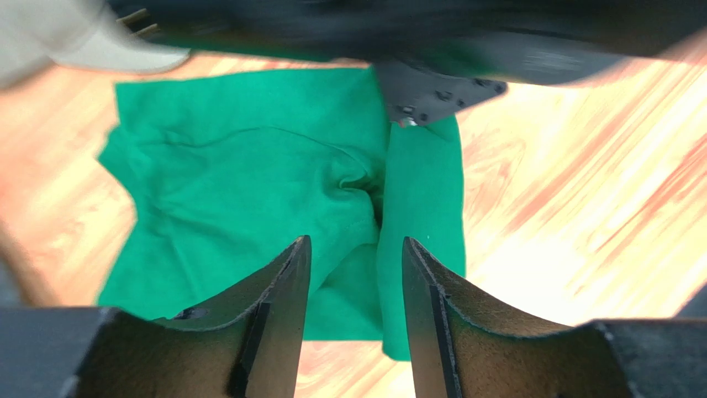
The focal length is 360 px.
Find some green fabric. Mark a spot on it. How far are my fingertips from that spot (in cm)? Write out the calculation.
Where the fingertips would meet: at (356, 248), depth ~ 14.9 cm
Green fabric: at (256, 158), depth ~ 29.1 cm
Ahead = object depth - fingertip depth = 29.1 - 14.9 = 14.2 cm
Right of the fingertips ~ -8.2 cm
Down from the fingertips ~ -5.5 cm
Total distance = sqrt(ahead**2 + right**2 + down**2) = sqrt(14.2**2 + (-8.2)**2 + (-5.5)**2) = 17.3 cm
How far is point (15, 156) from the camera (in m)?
0.32
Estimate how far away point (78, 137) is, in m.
0.32
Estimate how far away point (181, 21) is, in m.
0.08
